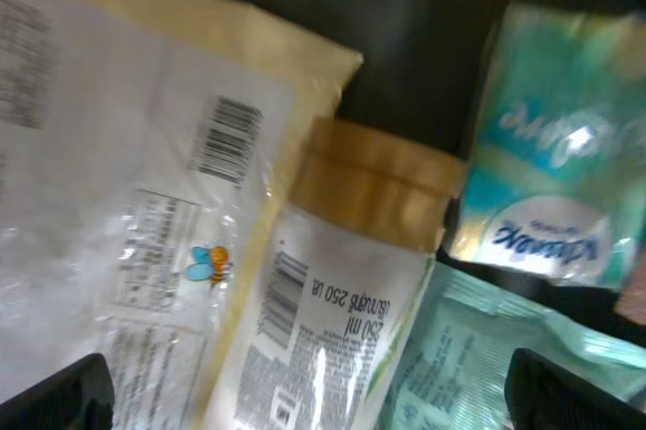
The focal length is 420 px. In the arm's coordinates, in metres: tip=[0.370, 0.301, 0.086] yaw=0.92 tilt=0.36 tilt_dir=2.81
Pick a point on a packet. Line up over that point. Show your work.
Packet: at (586, 74)
Spot straight below the gripper: (318, 337)
Error right in the image: about 0.071 m
Error up in the image: about 0.073 m
Image right, in the arm's axes = (cos(yaw), sin(yaw)) = (cos(0.92), sin(0.92)) = (0.606, 0.796)
Image up, in the arm's axes = (-sin(yaw), cos(yaw)) = (-0.796, 0.606)
Move = error right * image right + error up * image up = 0.071 * (0.606, 0.796) + 0.073 * (-0.796, 0.606) = (-0.015, 0.101) m
Goal = tip + move = (0.370, 0.301) + (-0.015, 0.101) = (0.355, 0.402) m
Length of the move = sqrt((-0.015)^2 + 0.101^2) = 0.102 m
Lined up before the move (within 0.02 m)? 0.102 >= 0.02, so no
